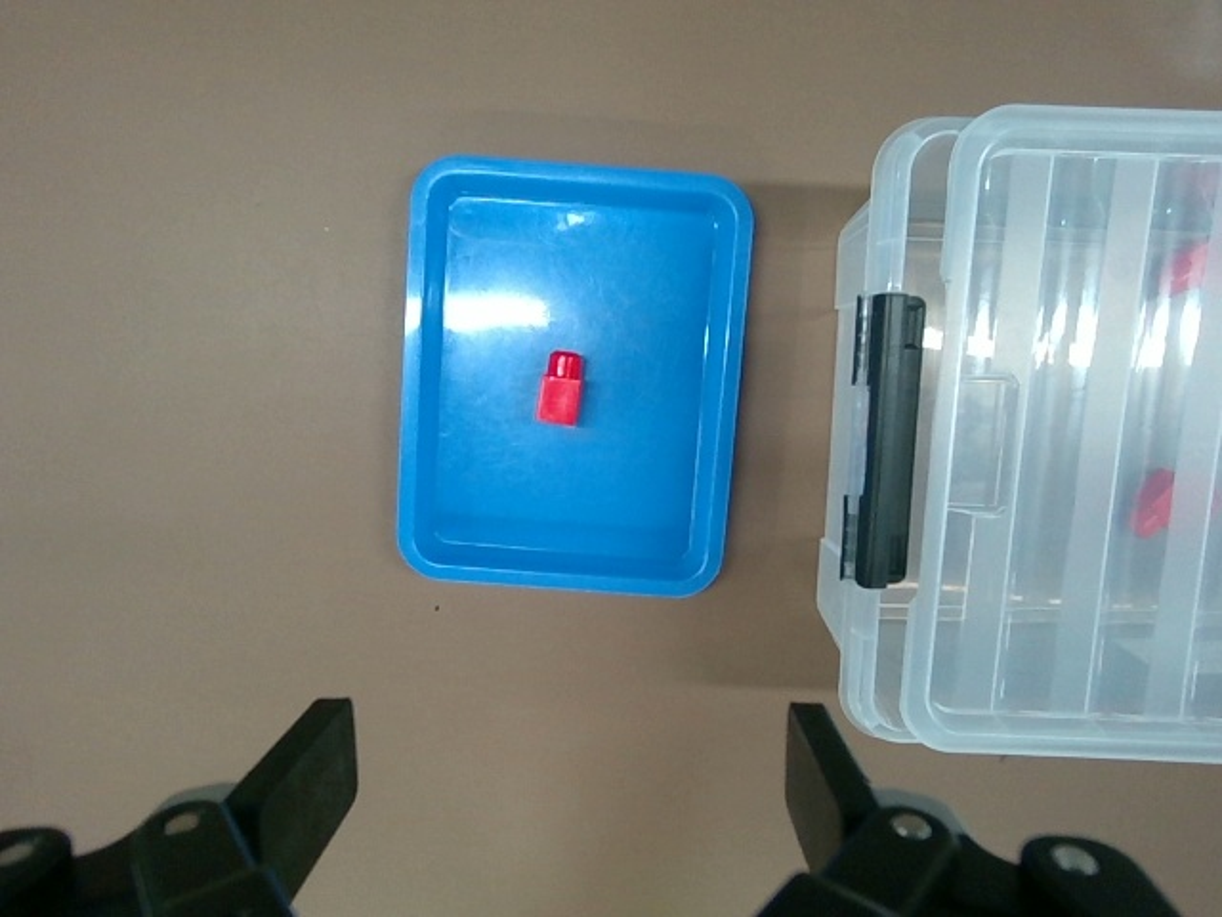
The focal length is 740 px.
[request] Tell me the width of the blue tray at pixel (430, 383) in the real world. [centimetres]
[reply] 26.8 centimetres
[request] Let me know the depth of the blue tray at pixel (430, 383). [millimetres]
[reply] 598 millimetres
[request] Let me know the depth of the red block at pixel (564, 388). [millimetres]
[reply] 578 millimetres
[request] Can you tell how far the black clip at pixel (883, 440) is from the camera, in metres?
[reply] 0.443 metres
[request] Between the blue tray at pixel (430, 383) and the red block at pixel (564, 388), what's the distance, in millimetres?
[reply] 112 millimetres
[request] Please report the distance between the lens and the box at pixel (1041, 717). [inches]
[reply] 19.9 inches
